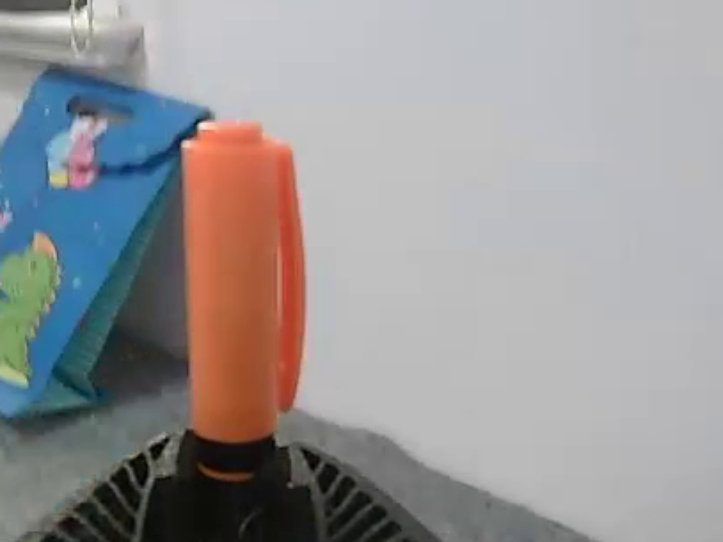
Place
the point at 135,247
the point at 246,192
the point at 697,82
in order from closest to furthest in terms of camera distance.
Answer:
1. the point at 246,192
2. the point at 697,82
3. the point at 135,247

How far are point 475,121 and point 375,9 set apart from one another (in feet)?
0.328

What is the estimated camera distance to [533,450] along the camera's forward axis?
0.520m

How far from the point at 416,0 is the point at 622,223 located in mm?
185

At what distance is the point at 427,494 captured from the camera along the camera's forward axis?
532 millimetres

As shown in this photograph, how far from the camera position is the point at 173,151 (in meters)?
0.610

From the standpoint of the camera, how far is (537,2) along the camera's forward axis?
0.469m

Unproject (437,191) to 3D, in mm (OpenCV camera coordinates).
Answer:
(49, -51, 526)

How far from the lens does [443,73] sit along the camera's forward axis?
508mm

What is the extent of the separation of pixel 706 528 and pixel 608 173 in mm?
209

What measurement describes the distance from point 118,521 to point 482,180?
0.429 m

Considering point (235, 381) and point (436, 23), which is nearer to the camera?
point (235, 381)

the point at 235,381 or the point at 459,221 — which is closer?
the point at 235,381

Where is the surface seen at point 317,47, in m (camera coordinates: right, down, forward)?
(-0.031, -0.153, 0.556)

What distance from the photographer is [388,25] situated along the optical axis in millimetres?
523

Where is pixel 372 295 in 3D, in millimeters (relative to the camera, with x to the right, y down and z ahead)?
(8, 18, 570)

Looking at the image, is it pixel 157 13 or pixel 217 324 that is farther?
pixel 157 13

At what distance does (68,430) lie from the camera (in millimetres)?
574

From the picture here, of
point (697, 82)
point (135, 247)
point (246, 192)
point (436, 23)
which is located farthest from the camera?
point (135, 247)

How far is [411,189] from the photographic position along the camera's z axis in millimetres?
536

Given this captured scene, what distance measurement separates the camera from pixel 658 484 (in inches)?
18.90

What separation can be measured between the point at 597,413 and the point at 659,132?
0.547 feet

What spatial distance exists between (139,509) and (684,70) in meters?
0.407
